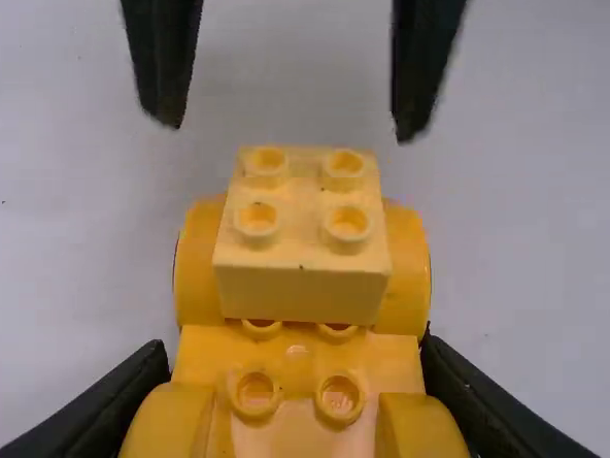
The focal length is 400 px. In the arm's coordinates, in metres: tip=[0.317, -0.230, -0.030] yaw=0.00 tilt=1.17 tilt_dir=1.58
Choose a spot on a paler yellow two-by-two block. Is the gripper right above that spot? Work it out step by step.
Paler yellow two-by-two block: pixel (301, 236)
Spot straight below the gripper: (293, 360)
Gap right in the image ≈ 0.002 m
Gap up in the image ≈ 0.010 m
Image right, in the arm's axes = (cos(yaw), sin(yaw)) = (cos(0.00), sin(0.00)) = (1.000, 0.000)
Image up, in the arm's axes = (-sin(yaw), cos(yaw)) = (0.000, 1.000)
Move = gap right · image right + gap up · image up = 0.002 · (1.000, 0.000) + 0.010 · (0.000, 1.000) = (0.002, 0.010) m
New position = tip + move = (0.317, -0.230) + (0.002, 0.010) = (0.319, -0.220) m
Distance to move = √(0.002² + 0.010²) = 0.010 m
Lined up (within 0.02 m)? 0.010 < 0.02, so yes
